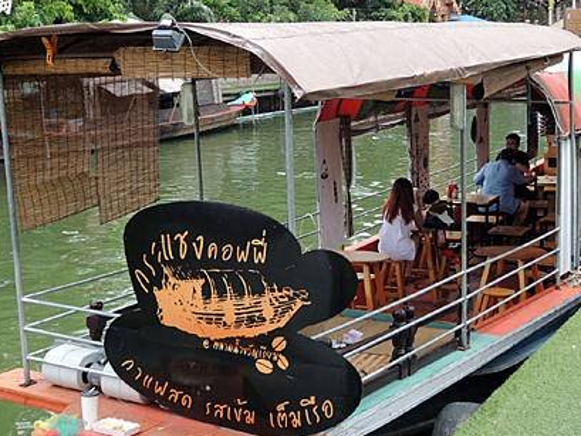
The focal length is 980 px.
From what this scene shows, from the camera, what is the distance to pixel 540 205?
8.76 meters

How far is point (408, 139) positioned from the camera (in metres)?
8.87

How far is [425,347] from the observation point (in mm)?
5150

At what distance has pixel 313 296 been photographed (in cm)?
415

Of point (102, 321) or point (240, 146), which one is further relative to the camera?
point (240, 146)

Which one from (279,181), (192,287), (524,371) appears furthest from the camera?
(279,181)

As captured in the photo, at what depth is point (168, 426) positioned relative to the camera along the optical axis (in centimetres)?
468

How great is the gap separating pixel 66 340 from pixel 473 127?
6.20 m

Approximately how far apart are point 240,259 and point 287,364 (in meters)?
0.51

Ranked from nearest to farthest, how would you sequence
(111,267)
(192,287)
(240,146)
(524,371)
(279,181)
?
(192,287), (524,371), (111,267), (279,181), (240,146)

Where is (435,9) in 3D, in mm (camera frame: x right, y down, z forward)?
(5869, -8456, 39563)

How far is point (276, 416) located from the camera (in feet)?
14.4

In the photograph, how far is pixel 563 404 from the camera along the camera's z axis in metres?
4.81

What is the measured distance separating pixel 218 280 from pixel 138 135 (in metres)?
1.68

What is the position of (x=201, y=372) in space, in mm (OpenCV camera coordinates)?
(-417, 722, 4564)

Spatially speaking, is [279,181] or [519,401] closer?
[519,401]

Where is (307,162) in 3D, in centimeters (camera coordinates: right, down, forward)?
(38, -122, 2159)

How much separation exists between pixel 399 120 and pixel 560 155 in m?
2.33

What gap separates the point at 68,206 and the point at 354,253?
2.23 metres

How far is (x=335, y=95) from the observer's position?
3.92 metres

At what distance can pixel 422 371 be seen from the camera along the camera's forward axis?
5.25 m

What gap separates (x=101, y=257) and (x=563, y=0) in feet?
156

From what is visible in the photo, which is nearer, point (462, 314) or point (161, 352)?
point (161, 352)
